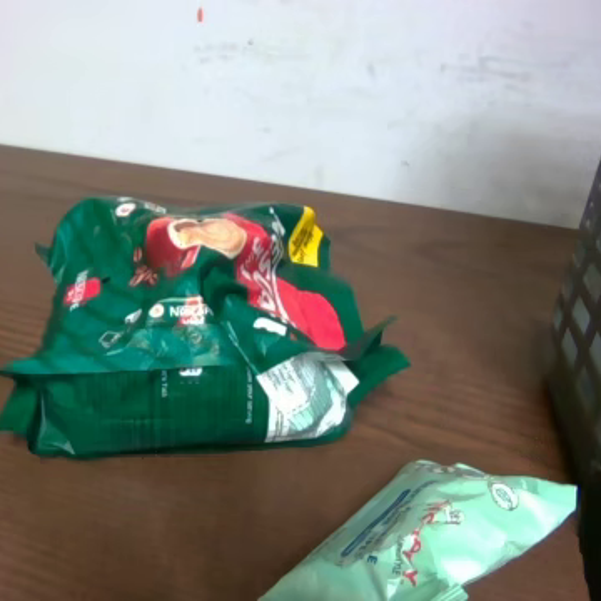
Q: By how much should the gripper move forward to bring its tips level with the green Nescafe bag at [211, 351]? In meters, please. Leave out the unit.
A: 0.166
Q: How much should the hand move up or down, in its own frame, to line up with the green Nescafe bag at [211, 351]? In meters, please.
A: 0.072 down
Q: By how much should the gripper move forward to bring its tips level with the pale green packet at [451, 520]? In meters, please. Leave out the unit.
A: 0.084
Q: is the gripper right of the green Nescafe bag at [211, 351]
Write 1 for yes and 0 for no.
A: 1
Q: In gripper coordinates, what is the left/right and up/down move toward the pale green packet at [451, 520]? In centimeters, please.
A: 8.8 right and 10.1 down
